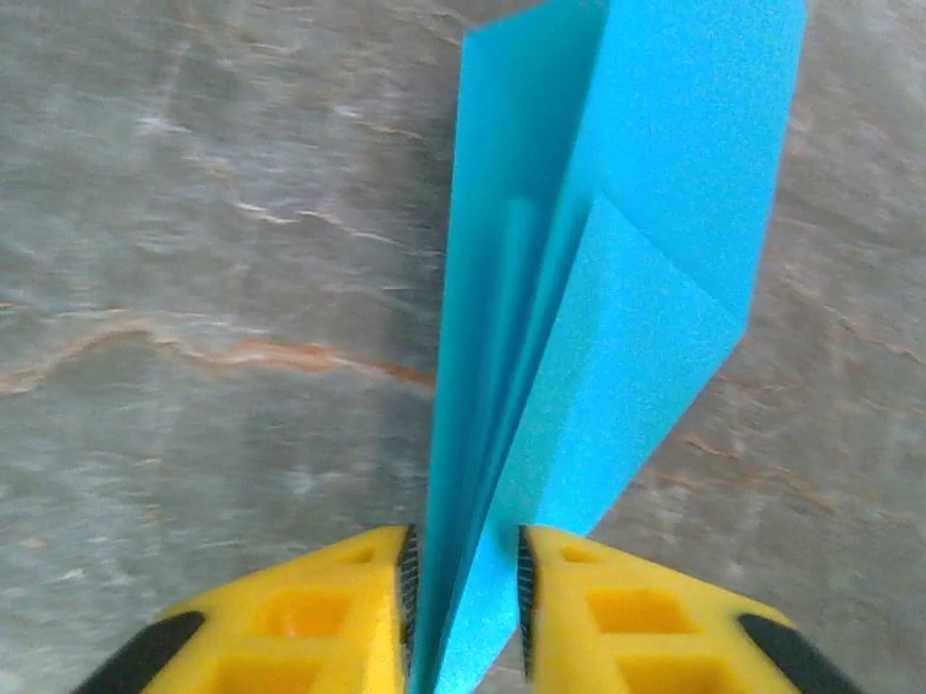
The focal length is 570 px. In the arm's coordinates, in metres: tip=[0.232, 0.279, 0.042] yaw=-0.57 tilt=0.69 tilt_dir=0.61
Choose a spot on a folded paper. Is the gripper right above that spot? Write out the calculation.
Folded paper: at (609, 288)
Spot straight below the gripper: (463, 550)
Gap right in the picture: about 0.029 m
Gap up in the picture: about 0.049 m
Picture right, in the arm's axes = (cos(yaw), sin(yaw)) = (cos(-0.57), sin(-0.57)) = (0.842, -0.540)
Picture up, in the arm's axes = (-sin(yaw), cos(yaw)) = (0.540, 0.842)
Move = gap right * picture right + gap up * picture up = 0.029 * (0.842, -0.540) + 0.049 * (0.540, 0.842) = (0.051, 0.026) m
New position = tip + move = (0.232, 0.279) + (0.051, 0.026) = (0.283, 0.305) m
Distance to move = sqrt(0.051^2 + 0.026^2) = 0.057 m
Lined up (within 0.02 m)? 0.057 >= 0.02, so no
